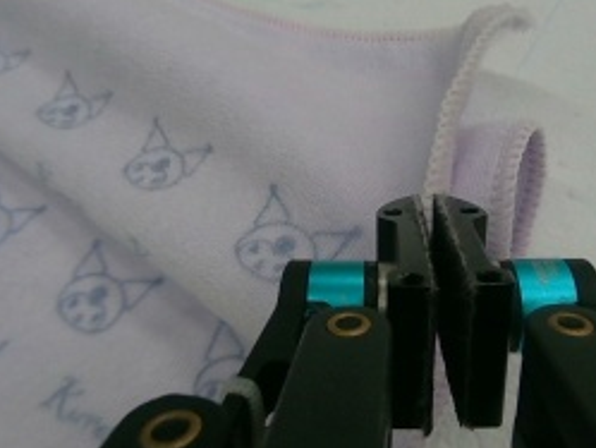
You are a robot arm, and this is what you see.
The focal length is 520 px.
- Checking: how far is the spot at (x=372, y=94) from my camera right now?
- 0.170 metres
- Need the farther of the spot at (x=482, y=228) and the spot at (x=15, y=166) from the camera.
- The spot at (x=15, y=166)
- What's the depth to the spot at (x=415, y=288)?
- 0.077 metres
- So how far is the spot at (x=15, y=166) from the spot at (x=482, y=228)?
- 0.166 metres
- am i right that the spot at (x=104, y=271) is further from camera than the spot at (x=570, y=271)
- Yes
